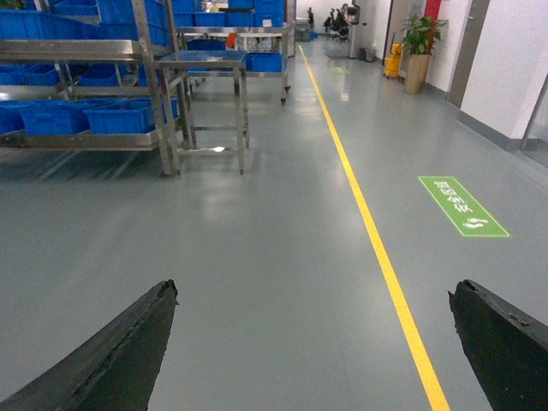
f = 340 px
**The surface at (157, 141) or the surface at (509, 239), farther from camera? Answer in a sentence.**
That would be the surface at (157, 141).

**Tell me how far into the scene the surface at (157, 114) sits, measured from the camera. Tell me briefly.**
2.26 m or so.

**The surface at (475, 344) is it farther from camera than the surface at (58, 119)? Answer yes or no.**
No.

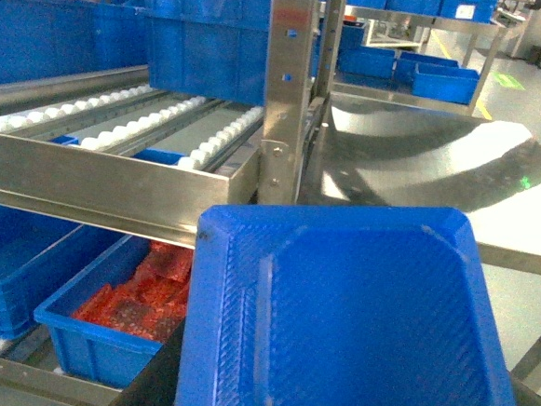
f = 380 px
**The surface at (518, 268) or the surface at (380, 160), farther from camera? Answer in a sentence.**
That would be the surface at (380, 160).

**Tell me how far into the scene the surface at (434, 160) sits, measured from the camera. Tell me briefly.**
0.80 m or so.

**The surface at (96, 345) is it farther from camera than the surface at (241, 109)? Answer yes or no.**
No.

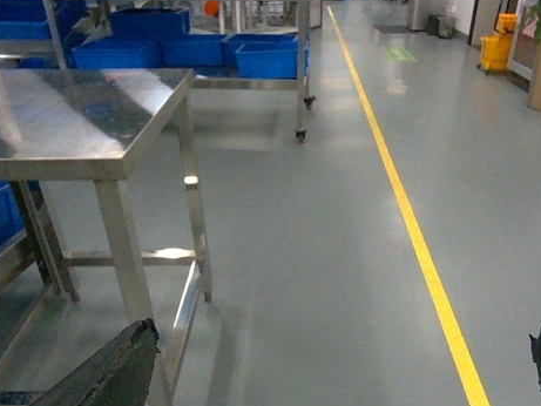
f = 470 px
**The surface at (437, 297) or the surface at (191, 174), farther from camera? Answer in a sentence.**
That would be the surface at (437, 297).

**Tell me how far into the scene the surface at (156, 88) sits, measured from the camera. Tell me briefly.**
1.12 m or so.

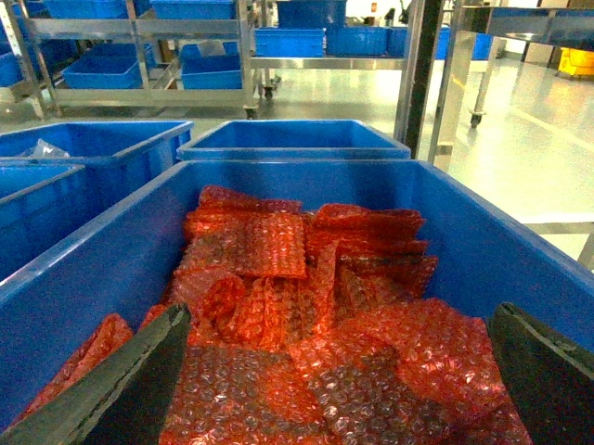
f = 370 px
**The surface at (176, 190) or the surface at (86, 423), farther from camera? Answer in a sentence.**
That would be the surface at (176, 190).

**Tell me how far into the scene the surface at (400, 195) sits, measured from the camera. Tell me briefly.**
0.54 m or so.

